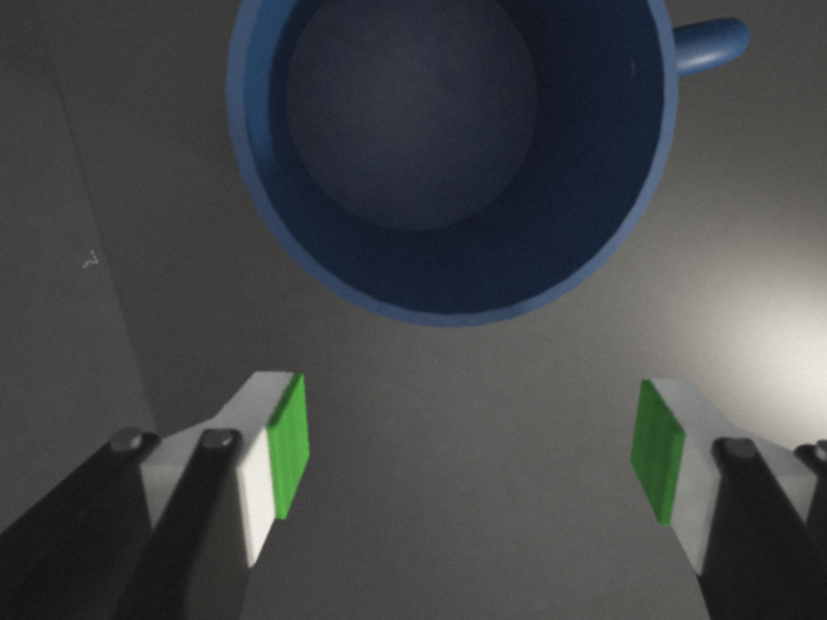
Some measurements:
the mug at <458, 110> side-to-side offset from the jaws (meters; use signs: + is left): 0.002
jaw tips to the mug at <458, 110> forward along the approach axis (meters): 0.093
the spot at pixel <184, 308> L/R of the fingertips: left
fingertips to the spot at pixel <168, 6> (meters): 0.152
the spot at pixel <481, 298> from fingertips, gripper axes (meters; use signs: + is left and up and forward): [-0.003, 0.021, 0.018]
